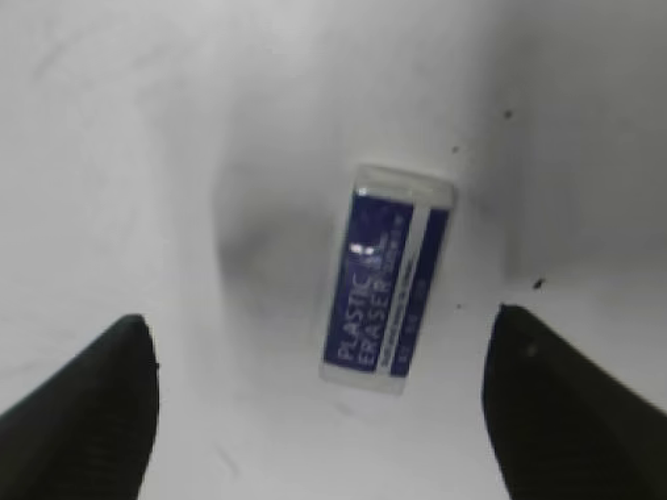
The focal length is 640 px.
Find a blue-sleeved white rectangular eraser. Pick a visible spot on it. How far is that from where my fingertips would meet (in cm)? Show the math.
Where the fingertips would meet: pixel (324, 361), depth ≈ 12.1 cm
Blue-sleeved white rectangular eraser: pixel (401, 208), depth ≈ 12.5 cm
Ahead = object depth − fingertip depth = 12.5 − 12.1 = 0.4 cm
Right of the fingertips ≈ 1.5 cm
Down from the fingertips ≈ -2.9 cm
Total distance = √(ahead² + right² + down²) = √(0.4² + 1.5² + (-2.9)²) = 3.3 cm
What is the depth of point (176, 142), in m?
0.13
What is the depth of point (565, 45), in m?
0.12
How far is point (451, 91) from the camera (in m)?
0.12
